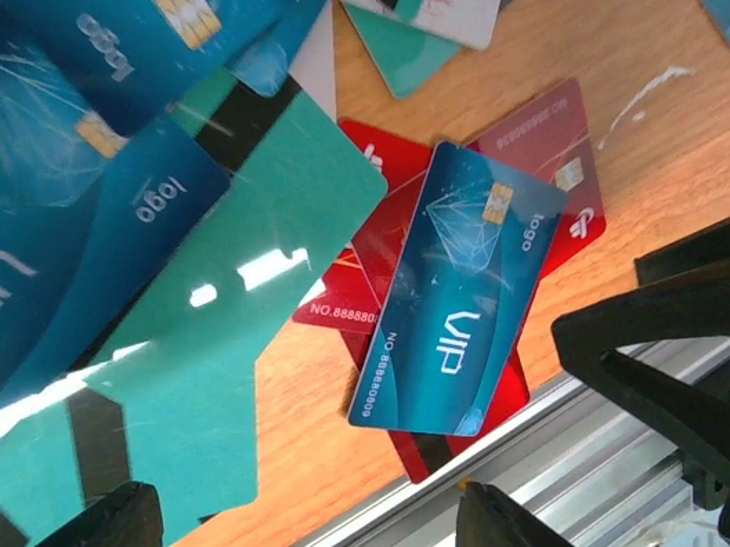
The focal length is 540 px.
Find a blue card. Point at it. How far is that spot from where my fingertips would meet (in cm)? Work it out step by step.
Where the fingertips would meet: at (308, 513), depth ≈ 9.5 cm
Blue card: at (485, 218), depth ≈ 15.8 cm
Forward = object depth − fingertip depth = 15.8 − 9.5 = 6.3 cm
Right of the fingertips ≈ 5.2 cm
Down from the fingertips ≈ -6.4 cm
Total distance = √(forward² + right² + down²) = √(6.3² + 5.2² + (-6.4)²) = 10.4 cm
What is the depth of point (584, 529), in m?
0.234
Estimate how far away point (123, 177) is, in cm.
11.3
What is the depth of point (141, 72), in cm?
10.6
